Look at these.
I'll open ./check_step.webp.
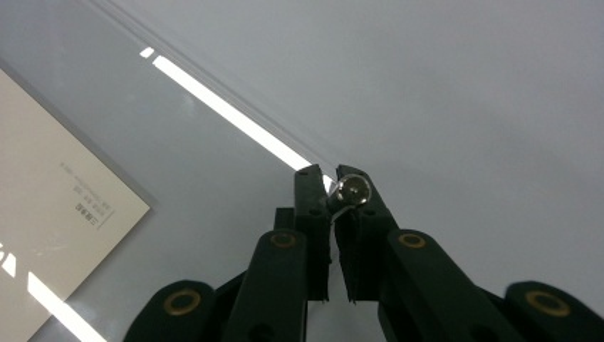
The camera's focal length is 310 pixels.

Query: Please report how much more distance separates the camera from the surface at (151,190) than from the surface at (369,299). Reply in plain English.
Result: Around 4.5 cm deeper.
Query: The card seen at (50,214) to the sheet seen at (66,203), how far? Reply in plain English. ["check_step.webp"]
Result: Around 0.7 cm, point to point.
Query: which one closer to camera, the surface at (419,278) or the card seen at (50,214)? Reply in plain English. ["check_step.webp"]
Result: It's the surface at (419,278).
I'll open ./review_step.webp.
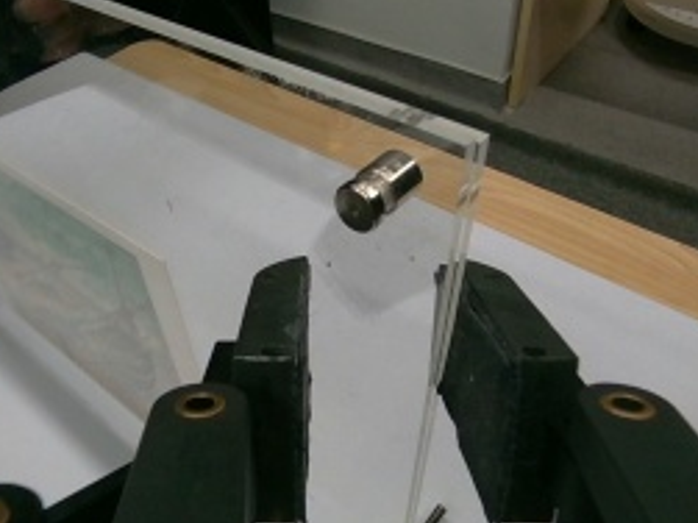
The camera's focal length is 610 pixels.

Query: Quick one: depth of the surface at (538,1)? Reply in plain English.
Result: Maybe 135.0 cm.
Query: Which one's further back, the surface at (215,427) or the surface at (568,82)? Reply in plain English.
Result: The surface at (568,82) is further.
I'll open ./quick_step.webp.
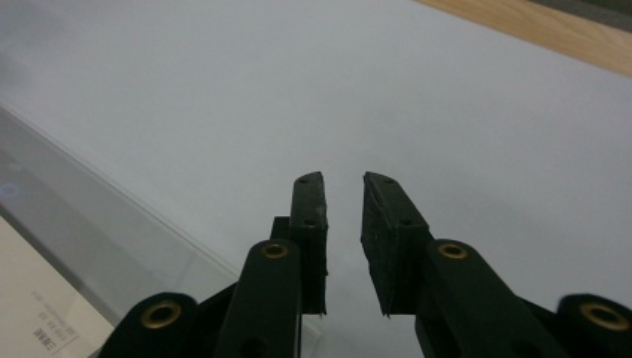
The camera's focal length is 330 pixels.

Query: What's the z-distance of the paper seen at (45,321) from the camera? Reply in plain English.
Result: It's roughly 16.3 cm from the lens.
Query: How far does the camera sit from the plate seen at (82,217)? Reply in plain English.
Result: Roughly 18.8 cm from the viewpoint.
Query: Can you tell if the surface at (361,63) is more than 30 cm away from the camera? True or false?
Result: False.
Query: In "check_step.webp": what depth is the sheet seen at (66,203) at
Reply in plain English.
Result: Around 12.4 cm.
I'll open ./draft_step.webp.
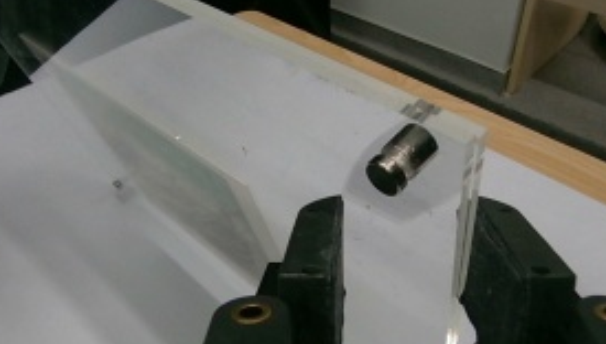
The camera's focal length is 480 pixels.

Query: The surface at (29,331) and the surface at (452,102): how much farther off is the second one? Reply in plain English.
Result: It's 16.8 cm farther away.
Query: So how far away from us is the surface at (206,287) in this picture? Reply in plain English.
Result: Close to 34.3 cm.
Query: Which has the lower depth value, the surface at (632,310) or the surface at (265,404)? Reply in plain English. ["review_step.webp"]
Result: The surface at (265,404) sits closer.
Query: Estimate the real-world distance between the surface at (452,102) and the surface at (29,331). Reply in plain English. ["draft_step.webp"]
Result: 41.8 cm
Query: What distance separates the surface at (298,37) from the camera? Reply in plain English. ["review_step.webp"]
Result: Close to 177.0 cm.
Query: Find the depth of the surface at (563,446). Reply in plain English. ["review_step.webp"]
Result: 7.7 cm.
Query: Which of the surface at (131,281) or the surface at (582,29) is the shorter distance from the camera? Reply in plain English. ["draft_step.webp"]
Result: The surface at (131,281), I think.
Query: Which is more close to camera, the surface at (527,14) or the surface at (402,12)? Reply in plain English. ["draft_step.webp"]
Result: The surface at (527,14), it seems.
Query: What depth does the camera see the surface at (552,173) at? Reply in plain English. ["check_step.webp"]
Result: Depth: 12.4 cm.
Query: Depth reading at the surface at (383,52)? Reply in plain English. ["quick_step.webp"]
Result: That's 23.6 cm.
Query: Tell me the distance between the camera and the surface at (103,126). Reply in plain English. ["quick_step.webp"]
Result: Maybe 21.7 cm.
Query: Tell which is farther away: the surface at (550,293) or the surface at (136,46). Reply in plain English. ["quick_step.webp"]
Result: My answer is the surface at (136,46).
